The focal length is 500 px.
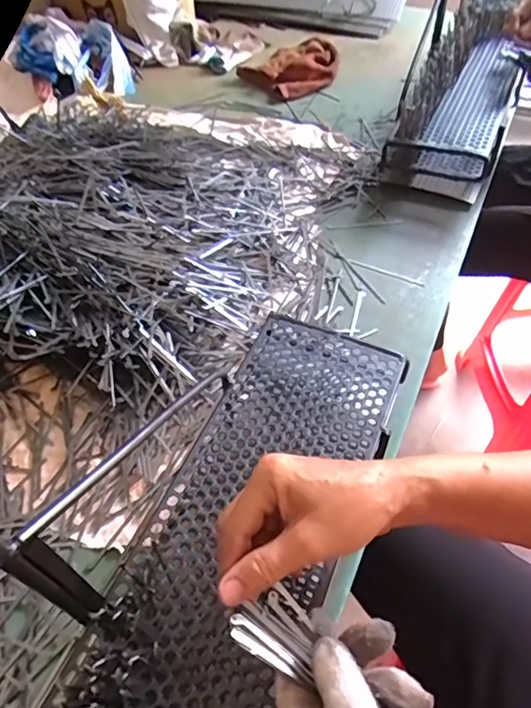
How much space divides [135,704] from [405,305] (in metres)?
0.509

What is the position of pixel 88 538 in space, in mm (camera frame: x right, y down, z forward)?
(-166, 174, 473)

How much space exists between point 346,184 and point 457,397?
72.4 cm

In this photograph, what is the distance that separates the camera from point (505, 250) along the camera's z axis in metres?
0.861

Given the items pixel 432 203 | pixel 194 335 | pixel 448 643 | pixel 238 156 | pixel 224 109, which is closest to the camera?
pixel 448 643

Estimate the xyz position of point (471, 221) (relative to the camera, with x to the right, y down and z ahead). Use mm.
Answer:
(305, -196, 749)

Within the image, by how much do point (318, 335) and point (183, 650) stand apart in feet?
0.949

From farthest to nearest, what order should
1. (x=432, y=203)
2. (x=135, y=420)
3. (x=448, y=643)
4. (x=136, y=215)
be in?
(x=432, y=203) > (x=136, y=215) > (x=135, y=420) > (x=448, y=643)

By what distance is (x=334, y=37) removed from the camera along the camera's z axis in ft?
4.008

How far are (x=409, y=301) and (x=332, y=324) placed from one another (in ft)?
0.359

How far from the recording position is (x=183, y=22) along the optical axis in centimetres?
115.1

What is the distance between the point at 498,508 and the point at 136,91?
3.620ft

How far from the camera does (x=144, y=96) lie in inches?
42.25

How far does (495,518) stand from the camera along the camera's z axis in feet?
1.042

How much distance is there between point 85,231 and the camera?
2.100 ft

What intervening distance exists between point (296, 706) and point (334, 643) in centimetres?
3.9

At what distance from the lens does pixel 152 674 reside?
0.324 meters

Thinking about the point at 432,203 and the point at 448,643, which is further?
the point at 432,203

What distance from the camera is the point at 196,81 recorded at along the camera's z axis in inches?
42.00

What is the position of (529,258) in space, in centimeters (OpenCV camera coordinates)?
(44.0, -16.0, 84.3)

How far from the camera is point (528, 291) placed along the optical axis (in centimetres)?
120.2

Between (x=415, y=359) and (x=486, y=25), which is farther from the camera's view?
(x=486, y=25)
